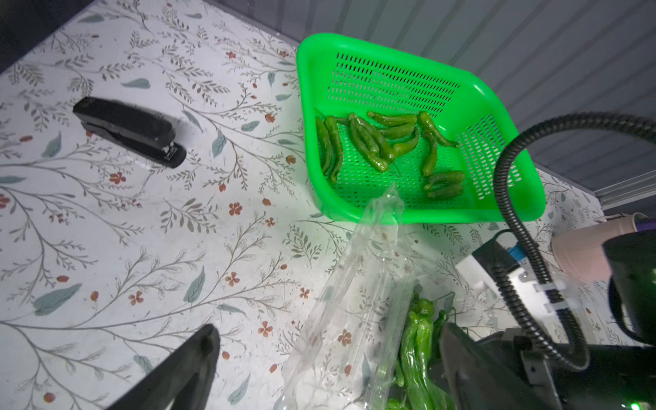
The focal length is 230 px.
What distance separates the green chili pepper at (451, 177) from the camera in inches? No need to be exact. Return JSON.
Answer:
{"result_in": 16}
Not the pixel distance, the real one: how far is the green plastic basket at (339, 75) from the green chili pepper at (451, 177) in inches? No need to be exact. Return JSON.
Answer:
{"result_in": 10}
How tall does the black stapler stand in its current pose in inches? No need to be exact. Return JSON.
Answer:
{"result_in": 2}
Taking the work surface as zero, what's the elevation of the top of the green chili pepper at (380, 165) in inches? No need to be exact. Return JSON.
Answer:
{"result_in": 1}
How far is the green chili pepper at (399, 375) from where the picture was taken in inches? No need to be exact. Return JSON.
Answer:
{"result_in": 10}
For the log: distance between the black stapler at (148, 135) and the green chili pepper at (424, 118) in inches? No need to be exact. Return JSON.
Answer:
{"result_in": 17}
